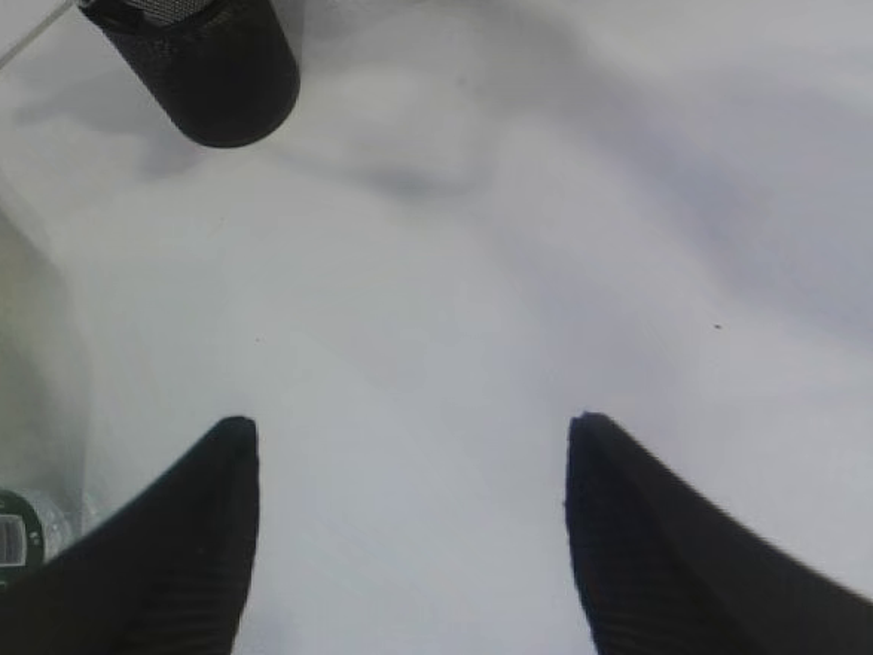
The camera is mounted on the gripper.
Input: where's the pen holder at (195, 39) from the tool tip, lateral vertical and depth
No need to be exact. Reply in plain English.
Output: The end effector reaches the pen holder at (195, 39) with its fingertips after moving 4 in to the left, 2 in up and 9 in forward.
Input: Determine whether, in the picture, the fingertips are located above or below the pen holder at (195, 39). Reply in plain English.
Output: In the picture, the fingertips are below the pen holder at (195, 39).
